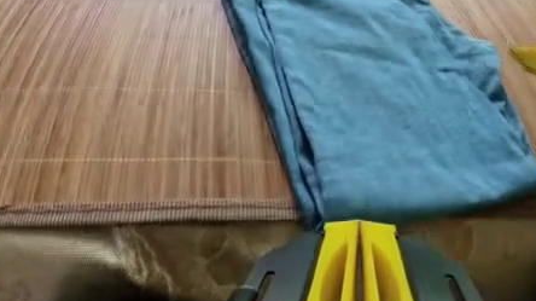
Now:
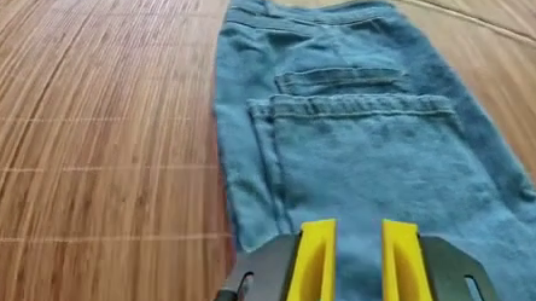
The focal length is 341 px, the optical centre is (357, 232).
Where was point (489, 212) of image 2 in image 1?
[387, 0]
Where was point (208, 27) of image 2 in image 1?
out of view
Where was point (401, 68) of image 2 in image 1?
out of view
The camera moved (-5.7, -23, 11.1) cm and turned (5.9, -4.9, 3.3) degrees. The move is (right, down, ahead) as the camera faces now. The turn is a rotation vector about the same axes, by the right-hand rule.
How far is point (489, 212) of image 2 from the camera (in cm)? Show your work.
In image 1: (387, 0)
Lens distortion: too large to triangulate
Estimated depth ≈ 27.3 cm
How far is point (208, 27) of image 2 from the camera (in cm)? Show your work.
In image 1: out of view, so can't triangulate
Estimated depth ≈ 29.9 cm
